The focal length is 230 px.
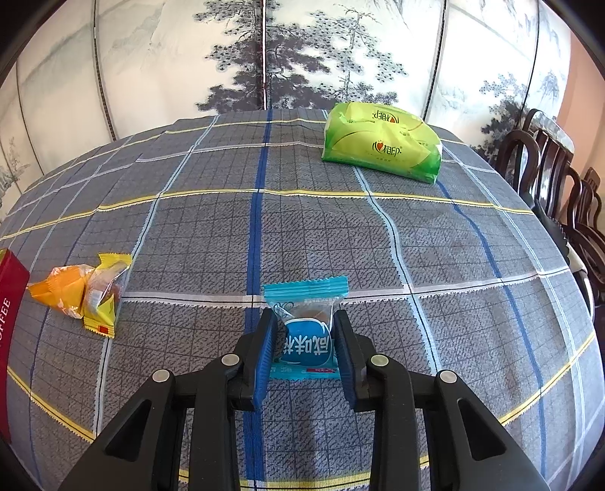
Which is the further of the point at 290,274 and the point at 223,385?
the point at 290,274

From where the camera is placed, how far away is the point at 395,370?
6.9 centimetres

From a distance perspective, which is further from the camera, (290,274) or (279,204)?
(279,204)

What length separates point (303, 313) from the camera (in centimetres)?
10.8

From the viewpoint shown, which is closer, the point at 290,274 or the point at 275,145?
the point at 290,274

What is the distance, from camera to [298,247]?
0.165m

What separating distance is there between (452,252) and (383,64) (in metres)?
0.582

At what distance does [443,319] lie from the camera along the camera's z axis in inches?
5.15

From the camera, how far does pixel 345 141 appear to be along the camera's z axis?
219 millimetres

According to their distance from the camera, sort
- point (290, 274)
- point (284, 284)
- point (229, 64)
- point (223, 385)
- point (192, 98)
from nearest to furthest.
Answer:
point (223, 385)
point (284, 284)
point (290, 274)
point (229, 64)
point (192, 98)

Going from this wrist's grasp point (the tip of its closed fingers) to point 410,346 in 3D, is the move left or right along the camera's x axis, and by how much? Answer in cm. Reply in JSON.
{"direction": "right", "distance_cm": 6.3}

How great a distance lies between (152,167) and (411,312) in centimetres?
32.9

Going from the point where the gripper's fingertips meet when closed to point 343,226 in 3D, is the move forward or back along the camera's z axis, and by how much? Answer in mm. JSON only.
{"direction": "forward", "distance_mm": 50}

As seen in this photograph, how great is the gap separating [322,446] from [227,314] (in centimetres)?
9.2

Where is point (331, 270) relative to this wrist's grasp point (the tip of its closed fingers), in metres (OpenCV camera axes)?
(0.017, -0.027, 0.024)

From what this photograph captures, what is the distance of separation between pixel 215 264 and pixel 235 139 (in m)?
0.223

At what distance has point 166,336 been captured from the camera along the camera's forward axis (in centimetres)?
11.7

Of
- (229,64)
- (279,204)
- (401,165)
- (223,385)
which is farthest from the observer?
(229,64)

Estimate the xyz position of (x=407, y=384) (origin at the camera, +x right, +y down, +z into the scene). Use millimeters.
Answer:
(33, 41, 61)

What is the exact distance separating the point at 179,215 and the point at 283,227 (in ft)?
0.314

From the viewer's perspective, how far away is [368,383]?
68mm

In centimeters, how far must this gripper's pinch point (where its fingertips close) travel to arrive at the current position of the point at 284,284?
2.6

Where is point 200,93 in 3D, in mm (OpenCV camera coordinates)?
(-261, -414, 444)

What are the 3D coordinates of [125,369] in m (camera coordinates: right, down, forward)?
(-0.109, 0.070, 0.099)

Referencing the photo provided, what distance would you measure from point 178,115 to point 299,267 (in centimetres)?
61.1

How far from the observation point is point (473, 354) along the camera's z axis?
0.113m

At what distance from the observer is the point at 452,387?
5.7 cm
